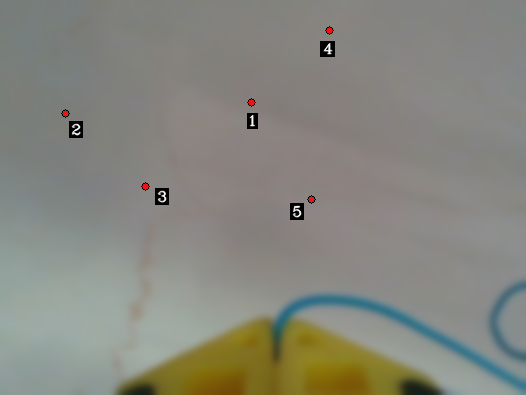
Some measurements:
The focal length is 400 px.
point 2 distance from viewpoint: 0.190 m
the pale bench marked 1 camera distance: 0.192 m
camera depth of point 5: 0.191 m
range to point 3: 0.189 m
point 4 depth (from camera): 0.196 m
